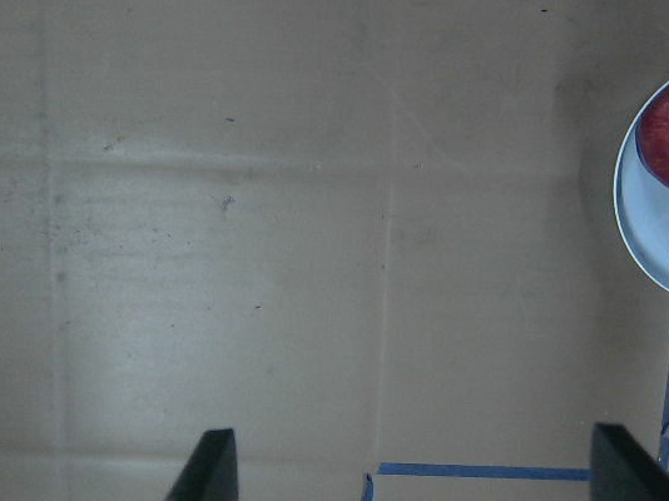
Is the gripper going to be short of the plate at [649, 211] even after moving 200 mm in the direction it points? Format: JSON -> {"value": true}
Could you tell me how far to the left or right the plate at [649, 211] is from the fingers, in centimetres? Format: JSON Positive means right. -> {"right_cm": 19.4}
